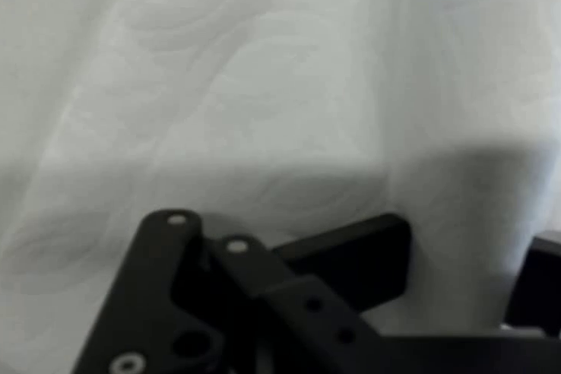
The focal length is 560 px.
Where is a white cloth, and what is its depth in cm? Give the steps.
Pixel: (334, 74)
Edge pixels: (91, 53), (525, 246)
Span in the image = √((525 − 91)² + (246 − 53)²) = 475 px
Actual span ≈ 11.7 cm
Depth = focal length × actual span / span in the image = 560 × 11.7 / 475 = 13.8 cm
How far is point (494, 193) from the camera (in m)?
0.135
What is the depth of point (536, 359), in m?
0.089
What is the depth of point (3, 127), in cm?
14.4
